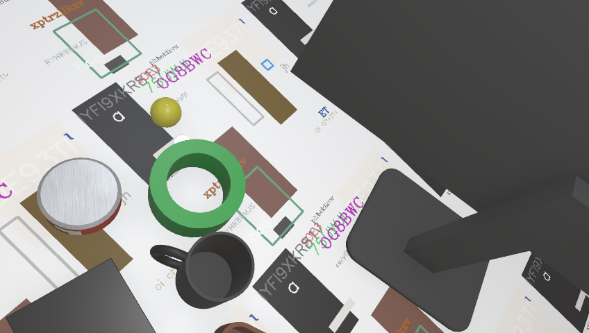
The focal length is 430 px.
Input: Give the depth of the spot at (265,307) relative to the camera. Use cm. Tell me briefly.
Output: Seen from the camera, the spot at (265,307) lies at a depth of 53.2 cm.
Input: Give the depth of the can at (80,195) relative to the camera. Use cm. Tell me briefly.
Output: Seen from the camera, the can at (80,195) lies at a depth of 47.2 cm.
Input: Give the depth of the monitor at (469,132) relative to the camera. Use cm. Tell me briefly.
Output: Seen from the camera, the monitor at (469,132) lies at a depth of 42.6 cm.
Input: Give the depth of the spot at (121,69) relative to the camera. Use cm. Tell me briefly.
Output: Seen from the camera, the spot at (121,69) lies at a depth of 58.2 cm.
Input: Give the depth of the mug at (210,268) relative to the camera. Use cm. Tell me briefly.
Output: Seen from the camera, the mug at (210,268) lies at a depth of 52.2 cm.
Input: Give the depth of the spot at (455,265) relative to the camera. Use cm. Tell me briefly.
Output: Seen from the camera, the spot at (455,265) lies at a depth of 57.7 cm.
